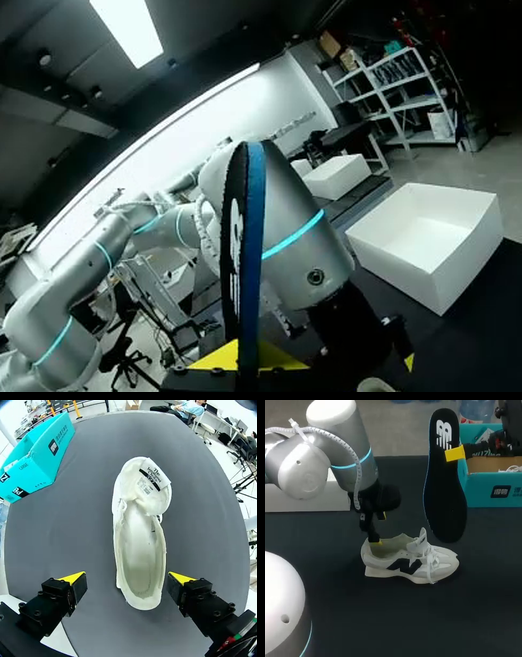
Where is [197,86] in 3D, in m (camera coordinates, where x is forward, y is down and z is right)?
(4.555, -2.037, -1.115)

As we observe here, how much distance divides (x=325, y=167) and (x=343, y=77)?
3.798 m

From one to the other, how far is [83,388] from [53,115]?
150.82 inches

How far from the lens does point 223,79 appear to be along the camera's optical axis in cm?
453.5

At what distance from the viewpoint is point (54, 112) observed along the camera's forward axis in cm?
225.0

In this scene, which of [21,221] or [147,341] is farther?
[21,221]

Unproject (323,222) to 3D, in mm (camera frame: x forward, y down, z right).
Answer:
(274, 26, 65)

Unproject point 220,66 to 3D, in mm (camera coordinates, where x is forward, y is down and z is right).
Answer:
(4577, -2453, -709)

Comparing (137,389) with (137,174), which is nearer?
(137,389)

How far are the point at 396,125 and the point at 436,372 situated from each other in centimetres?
411.9

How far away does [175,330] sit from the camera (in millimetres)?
1812

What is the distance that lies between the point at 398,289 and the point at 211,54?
503.5 cm

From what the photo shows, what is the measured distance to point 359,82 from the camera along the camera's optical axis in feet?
14.598

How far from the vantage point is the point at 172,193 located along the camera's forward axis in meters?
1.487

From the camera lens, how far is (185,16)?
303.4cm

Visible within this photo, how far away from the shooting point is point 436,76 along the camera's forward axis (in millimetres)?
2562

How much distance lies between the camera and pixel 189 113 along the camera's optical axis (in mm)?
4648

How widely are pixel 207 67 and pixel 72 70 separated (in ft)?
8.604

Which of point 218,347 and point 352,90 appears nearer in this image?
point 218,347

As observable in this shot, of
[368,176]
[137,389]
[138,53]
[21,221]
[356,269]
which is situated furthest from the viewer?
[21,221]

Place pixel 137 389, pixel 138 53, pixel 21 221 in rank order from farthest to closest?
pixel 21 221 → pixel 137 389 → pixel 138 53

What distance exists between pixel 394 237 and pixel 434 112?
3.200 metres

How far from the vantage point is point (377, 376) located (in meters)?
0.430
